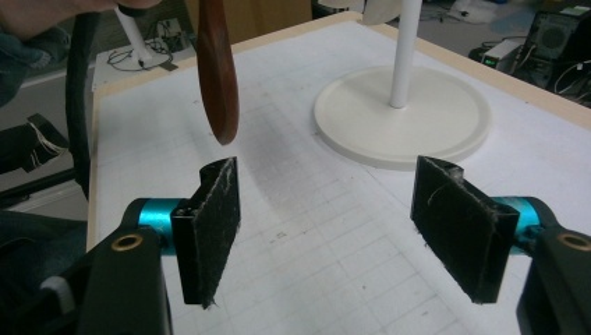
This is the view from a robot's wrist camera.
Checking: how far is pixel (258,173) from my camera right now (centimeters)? 33.4cm
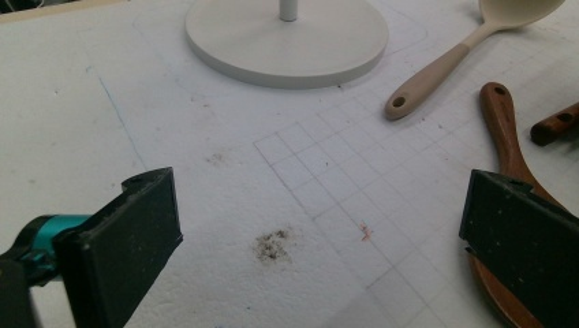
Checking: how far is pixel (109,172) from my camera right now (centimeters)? 19.1cm
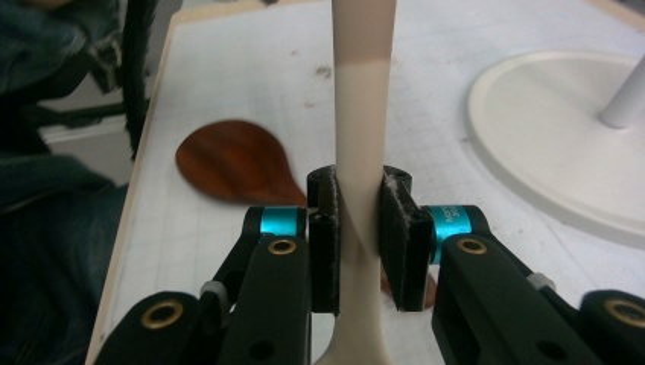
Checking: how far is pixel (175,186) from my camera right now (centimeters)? 25.2cm
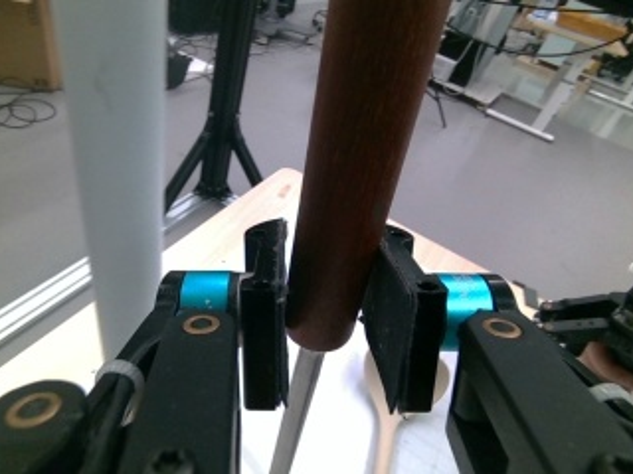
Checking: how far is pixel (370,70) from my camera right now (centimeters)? 7.1cm
